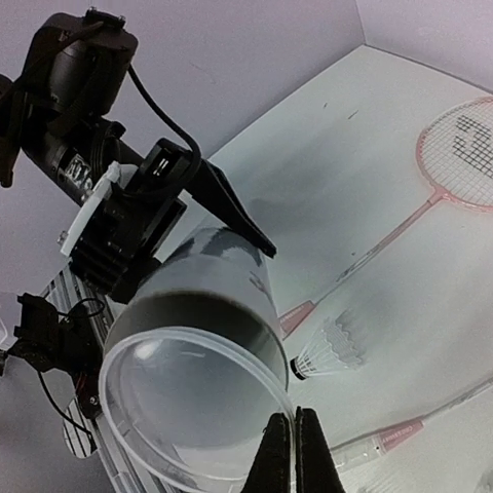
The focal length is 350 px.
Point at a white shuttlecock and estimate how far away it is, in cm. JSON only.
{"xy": [329, 353], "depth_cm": 38.1}
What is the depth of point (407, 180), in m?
0.46
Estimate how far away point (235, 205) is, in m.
0.22
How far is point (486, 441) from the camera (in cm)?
28.0
